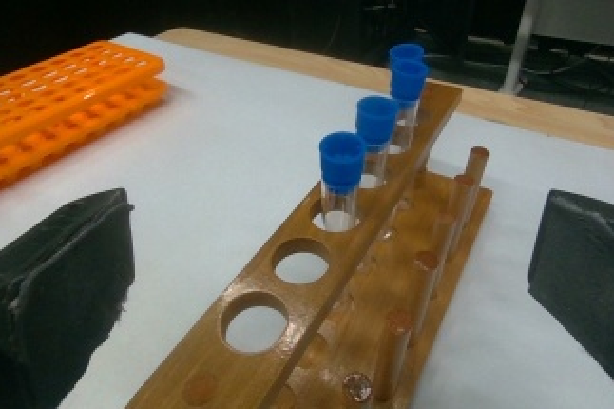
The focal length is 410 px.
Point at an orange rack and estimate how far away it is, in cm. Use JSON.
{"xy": [16, 120], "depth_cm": 35.5}
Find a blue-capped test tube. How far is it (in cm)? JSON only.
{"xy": [343, 147], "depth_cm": 14.9}
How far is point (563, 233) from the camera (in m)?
0.077
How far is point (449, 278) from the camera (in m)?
0.230
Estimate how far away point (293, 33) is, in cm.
163.9
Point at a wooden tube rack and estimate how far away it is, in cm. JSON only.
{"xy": [210, 377], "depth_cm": 12.5}
